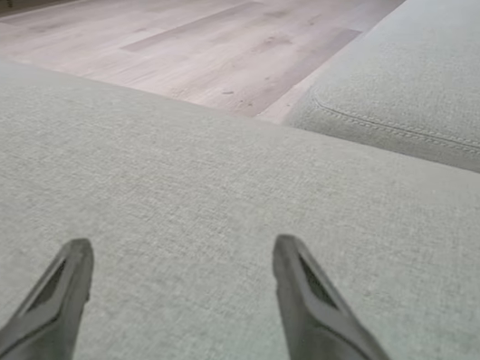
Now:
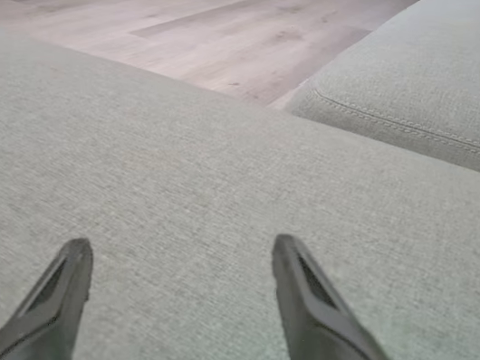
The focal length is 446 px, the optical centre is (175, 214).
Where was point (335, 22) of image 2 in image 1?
[321, 24]
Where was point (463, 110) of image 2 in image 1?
[459, 113]
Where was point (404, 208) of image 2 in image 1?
[419, 218]
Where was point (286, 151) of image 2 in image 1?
[302, 169]
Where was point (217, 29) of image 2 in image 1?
[206, 39]
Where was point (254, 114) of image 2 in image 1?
[266, 133]
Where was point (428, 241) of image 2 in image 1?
[446, 248]
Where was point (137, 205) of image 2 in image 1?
[175, 233]
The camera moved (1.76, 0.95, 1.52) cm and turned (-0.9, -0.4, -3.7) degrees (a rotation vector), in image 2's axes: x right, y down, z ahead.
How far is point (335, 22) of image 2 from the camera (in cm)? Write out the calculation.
Same point in image 1: (321, 24)
Lens distortion: small
With the camera's turn undone = (321, 24) rotated by (0.9, 0.4, 3.7) degrees = (338, 25)
Disparity in x = 338 − 335 = 3 px, too small to triangulate
Estimated depth ≈ 211.5 cm
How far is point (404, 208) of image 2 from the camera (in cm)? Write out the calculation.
Same point in image 1: (419, 218)
Lens distortion: small
With the camera's turn undone = (419, 218) rotated by (0.9, 0.4, 3.7) degrees = (422, 227)
Disparity in y = 227 − 208 = 19 px
Pixels from centre = 227 − 214 = 13 px
Depth = (focal length × move down − pixels from centre × move ahead) / disparity = (446 × 0.95 − 13 × 1.52) / 19 = (423.7 − 19.76) / 19 = 403.94 / 19 = 21.3 cm
